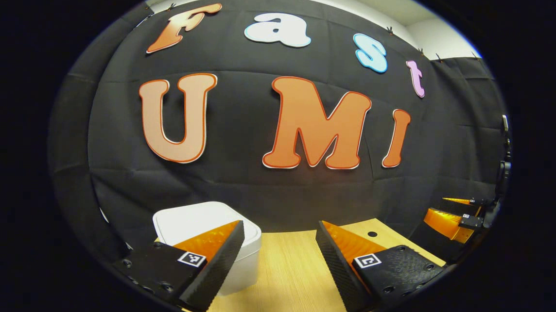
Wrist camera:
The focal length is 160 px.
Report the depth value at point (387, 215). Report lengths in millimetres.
744 mm.
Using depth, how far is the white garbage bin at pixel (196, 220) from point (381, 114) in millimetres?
712 mm.
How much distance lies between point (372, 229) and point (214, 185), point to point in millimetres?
831 mm.
